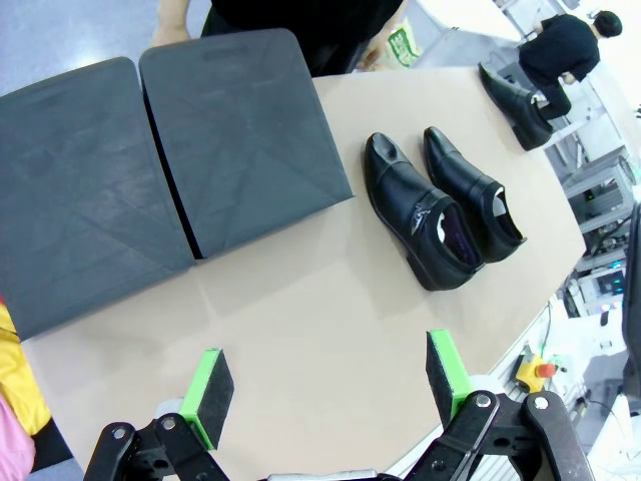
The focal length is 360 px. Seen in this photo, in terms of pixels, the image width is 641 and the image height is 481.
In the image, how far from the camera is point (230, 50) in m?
0.388

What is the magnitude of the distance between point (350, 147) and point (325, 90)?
0.115 metres

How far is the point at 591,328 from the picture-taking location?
2.353 ft

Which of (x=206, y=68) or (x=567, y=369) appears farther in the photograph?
(x=567, y=369)

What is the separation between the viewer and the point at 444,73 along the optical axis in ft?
2.497

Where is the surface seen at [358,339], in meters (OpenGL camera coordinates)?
(0.049, -0.127, -0.490)

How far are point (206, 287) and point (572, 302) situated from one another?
8.934 ft

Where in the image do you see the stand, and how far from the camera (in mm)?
[150,161], 343 mm

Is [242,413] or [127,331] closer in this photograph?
[127,331]

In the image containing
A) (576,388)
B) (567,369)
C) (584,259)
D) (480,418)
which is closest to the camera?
(480,418)

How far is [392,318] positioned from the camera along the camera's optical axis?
52.2 cm

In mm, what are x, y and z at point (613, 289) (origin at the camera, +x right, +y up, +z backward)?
(2231, -319, -2142)

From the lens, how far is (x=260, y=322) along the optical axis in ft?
1.448

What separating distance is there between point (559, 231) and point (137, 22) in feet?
6.855

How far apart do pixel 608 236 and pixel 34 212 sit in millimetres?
2935

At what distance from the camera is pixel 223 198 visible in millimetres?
385

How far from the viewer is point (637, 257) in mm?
254

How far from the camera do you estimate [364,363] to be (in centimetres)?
48.4
